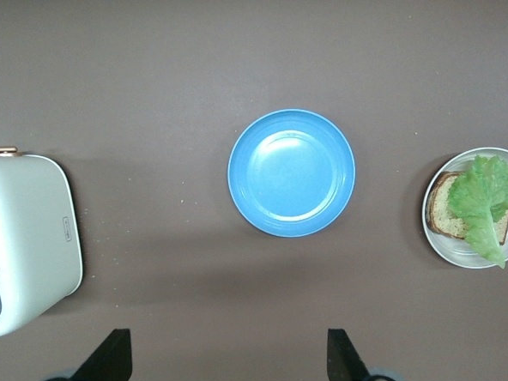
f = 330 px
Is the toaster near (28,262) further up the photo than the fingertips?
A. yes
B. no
A.

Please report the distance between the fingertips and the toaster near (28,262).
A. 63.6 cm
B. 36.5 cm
B.

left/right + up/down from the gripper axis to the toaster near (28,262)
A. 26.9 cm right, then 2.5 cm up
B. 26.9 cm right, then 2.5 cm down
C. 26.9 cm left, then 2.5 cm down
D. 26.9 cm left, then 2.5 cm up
C.

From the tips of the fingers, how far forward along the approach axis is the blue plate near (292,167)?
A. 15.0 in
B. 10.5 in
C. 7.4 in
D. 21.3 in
A.

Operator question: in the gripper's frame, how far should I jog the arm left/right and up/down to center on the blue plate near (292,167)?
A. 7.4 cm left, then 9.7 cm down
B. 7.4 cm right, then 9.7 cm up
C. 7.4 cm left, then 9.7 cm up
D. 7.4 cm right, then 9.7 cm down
B.

